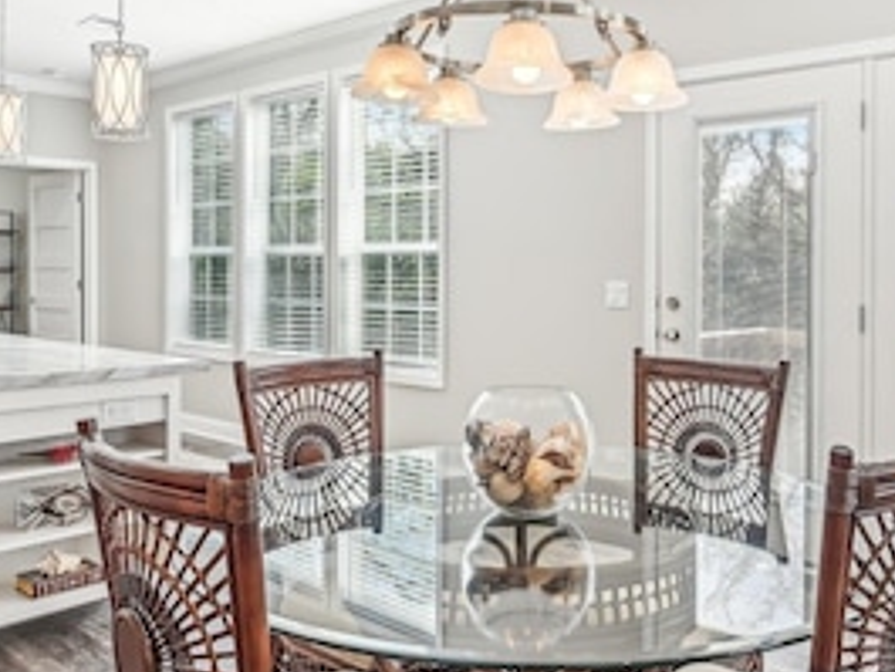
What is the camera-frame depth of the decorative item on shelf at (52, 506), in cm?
337.3
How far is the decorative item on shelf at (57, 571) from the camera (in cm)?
331.9
